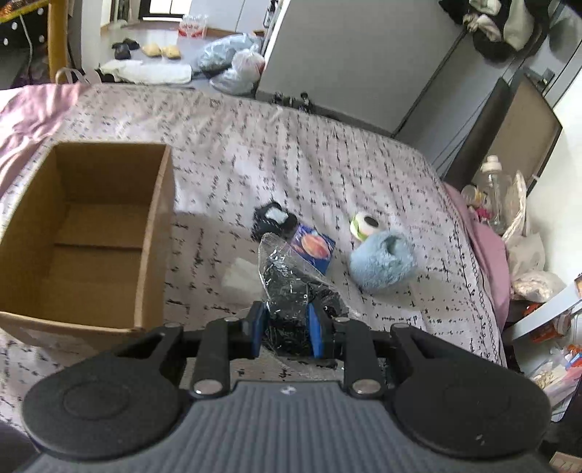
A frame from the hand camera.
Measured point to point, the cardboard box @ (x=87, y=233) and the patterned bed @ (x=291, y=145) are 36 centimetres apart.
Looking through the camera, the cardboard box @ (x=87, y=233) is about 25 centimetres away.
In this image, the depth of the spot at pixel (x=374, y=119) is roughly 150 centimetres.
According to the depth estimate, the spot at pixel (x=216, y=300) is 27 centimetres from the camera.
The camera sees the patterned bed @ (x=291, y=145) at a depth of 47 centimetres.
